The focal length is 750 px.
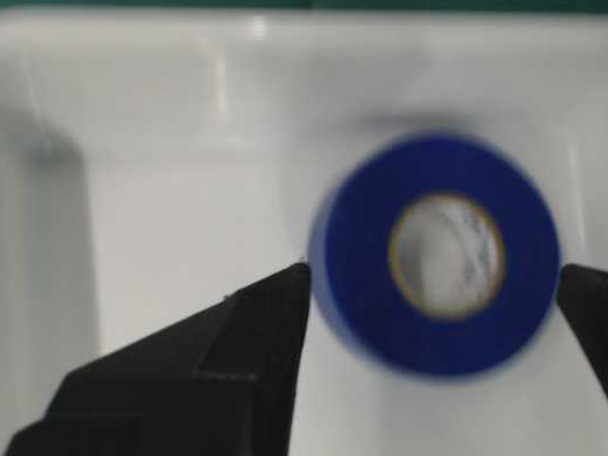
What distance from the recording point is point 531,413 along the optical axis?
244mm

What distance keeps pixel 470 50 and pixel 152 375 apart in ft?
0.49

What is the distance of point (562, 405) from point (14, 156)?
187 mm

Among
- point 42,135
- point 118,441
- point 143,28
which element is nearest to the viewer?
point 118,441

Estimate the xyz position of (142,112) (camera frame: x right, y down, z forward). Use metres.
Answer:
(-0.045, -0.032, 0.208)

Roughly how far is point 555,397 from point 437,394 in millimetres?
43

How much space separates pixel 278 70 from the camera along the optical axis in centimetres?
20.1

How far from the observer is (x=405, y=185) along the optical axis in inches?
8.64

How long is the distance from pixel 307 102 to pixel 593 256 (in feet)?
0.37

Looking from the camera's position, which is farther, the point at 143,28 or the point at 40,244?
the point at 40,244

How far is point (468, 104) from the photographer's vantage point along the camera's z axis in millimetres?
237

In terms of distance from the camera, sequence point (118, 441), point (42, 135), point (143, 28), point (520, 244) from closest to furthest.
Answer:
point (118, 441) → point (143, 28) → point (42, 135) → point (520, 244)

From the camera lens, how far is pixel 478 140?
0.25m

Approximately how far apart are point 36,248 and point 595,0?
20.9 cm

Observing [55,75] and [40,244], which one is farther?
[40,244]

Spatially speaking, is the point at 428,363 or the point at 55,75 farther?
the point at 428,363

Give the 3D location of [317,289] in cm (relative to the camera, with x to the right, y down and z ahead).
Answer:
(0.4, 1.8, 21.9)

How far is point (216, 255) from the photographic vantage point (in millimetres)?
222

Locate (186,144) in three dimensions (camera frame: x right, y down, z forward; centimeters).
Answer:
(-3.5, -2.5, 22.2)

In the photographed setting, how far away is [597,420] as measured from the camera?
0.25 meters

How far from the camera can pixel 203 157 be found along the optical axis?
22.4 cm

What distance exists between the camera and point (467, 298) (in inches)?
8.73

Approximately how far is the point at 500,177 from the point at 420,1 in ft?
0.22
